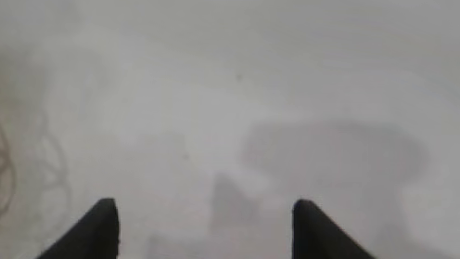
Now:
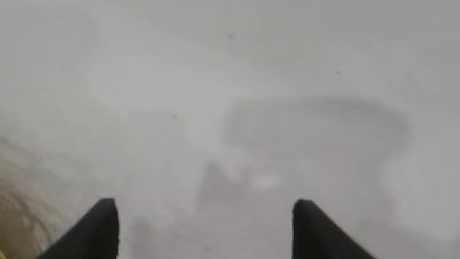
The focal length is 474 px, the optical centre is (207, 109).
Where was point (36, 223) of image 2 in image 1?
hidden
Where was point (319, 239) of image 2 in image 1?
on the gripper
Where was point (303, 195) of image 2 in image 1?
hidden
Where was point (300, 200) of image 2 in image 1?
on the gripper
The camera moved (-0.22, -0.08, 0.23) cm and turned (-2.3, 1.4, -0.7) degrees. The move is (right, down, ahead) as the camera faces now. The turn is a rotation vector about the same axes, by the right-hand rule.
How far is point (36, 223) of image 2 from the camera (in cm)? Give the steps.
Same point in image 1: hidden, so can't triangulate
Depth by eye: about 27.9 cm
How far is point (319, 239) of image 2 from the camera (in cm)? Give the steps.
Same point in image 1: it moves with the camera, so can't triangulate
Depth by eye: about 9.9 cm
